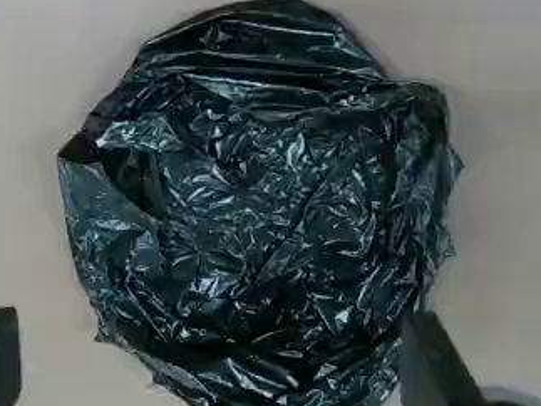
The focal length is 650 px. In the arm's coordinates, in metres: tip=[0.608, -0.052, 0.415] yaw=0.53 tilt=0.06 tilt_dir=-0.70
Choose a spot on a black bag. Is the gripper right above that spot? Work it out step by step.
Black bag: at (255, 188)
Spot straight below the gripper: (237, 88)
Offset right in the image ≈ 0.015 m
Offset up in the image ≈ -0.091 m
Image right, in the arm's axes = (cos(yaw), sin(yaw)) = (cos(0.53), sin(0.53)) = (0.863, 0.506)
Image up, in the arm's axes = (-sin(yaw), cos(yaw)) = (-0.506, 0.863)
Move = offset right × image right + offset up × image up = 0.015 × (0.863, 0.506) + (-0.091) × (-0.506, 0.863) = (0.059, -0.071) m
Goal = tip + move = (0.608, -0.052) + (0.059, -0.071) = (0.667, -0.123) m
Distance to move = √(0.059² + (-0.071)²) = 0.092 m
Lined up (within 0.02 m)? 0.092 ≥ 0.02, so no
